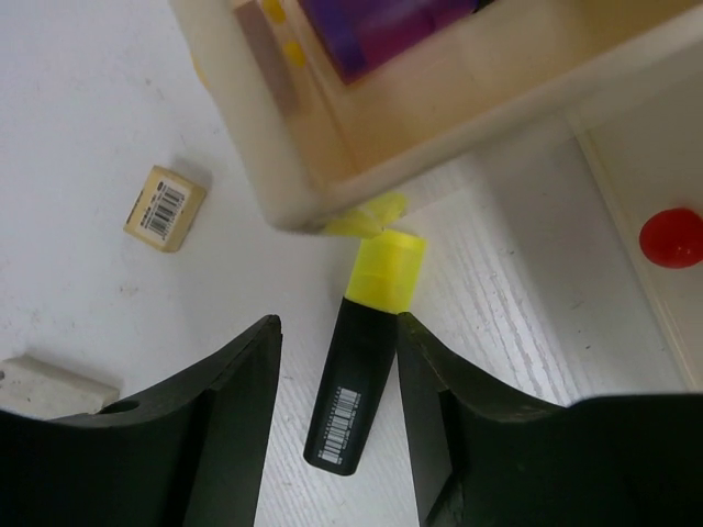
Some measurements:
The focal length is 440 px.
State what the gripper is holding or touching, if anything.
The gripper's fingers are on either side of a black marker with a yellow cap, though it's not clear that they have a firm hold on it.
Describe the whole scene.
A black two-fingered gripper reaches over a scuffed white surface, with a black and yellow marker between its fingers. A pale open container with a purple object inside is at the top, and a round red object sits in another pale area on the right. On the left are a small tan block with a barcode label and a pale greyish block partly hidden by the gripper.
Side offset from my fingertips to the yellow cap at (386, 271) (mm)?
Right 18 mm.
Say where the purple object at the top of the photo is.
The purple object is in the pale open container.
